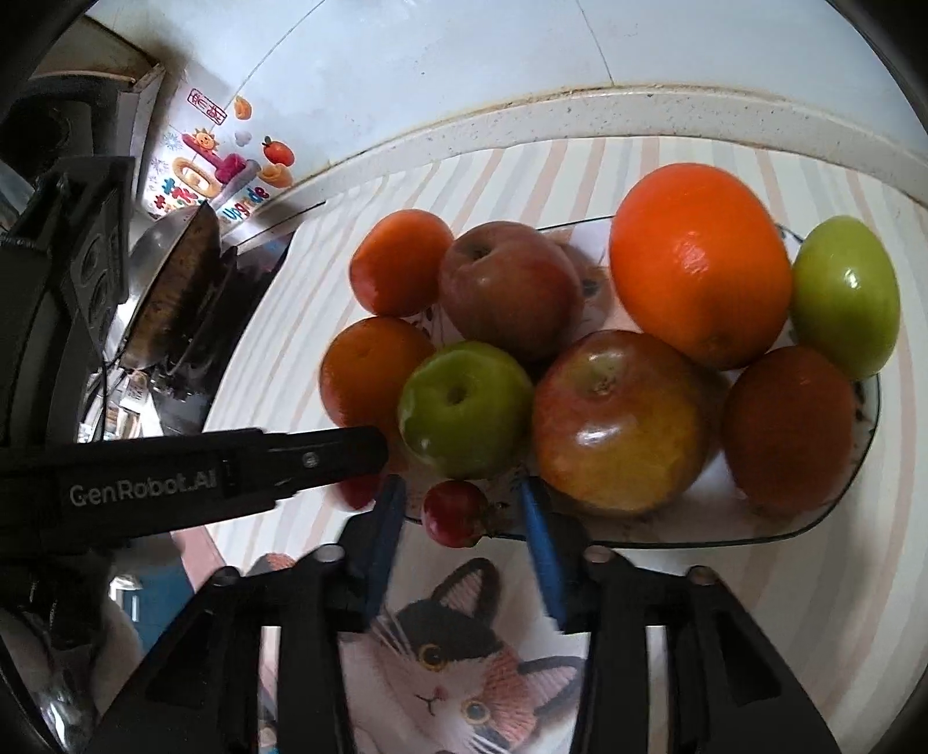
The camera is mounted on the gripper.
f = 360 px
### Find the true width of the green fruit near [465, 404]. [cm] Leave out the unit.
4.7

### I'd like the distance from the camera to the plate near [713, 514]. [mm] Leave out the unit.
111

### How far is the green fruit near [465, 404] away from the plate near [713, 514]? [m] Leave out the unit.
0.109

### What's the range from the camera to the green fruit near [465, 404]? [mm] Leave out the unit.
121

